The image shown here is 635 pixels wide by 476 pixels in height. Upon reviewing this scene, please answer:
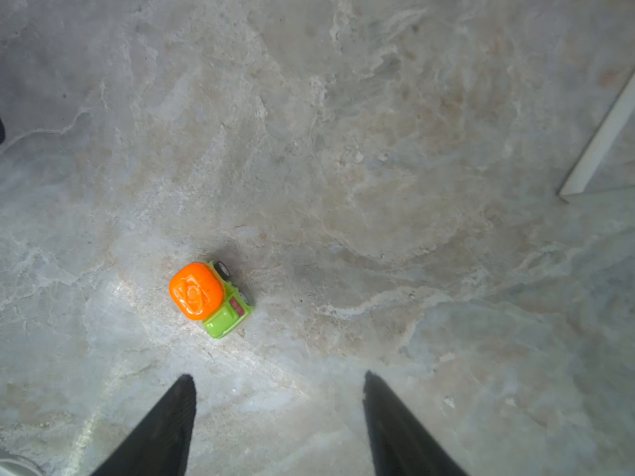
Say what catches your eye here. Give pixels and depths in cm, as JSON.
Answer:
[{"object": "green truck", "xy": [209, 299], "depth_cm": 14.5}]

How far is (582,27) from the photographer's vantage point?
20.9cm

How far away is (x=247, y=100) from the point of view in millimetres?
178

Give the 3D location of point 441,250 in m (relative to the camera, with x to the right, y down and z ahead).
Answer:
(0.084, 0.008, 0.200)

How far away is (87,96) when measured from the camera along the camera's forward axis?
163 mm

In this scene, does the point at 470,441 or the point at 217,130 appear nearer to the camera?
the point at 217,130

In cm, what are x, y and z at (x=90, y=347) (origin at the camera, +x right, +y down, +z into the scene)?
(-16.0, 7.3, 16.7)

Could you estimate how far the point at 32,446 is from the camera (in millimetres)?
163

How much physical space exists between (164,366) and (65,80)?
0.652 feet

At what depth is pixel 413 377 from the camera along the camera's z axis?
200 millimetres

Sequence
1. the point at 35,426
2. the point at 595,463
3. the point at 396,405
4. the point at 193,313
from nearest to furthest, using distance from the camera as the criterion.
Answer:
the point at 396,405, the point at 193,313, the point at 35,426, the point at 595,463

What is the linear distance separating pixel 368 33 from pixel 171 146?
0.502 ft

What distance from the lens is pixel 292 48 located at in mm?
182

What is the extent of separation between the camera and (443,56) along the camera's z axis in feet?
0.645

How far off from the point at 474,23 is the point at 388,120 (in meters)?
0.084

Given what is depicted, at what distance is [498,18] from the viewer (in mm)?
201

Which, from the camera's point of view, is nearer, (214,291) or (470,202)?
(214,291)

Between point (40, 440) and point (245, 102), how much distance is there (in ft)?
0.880
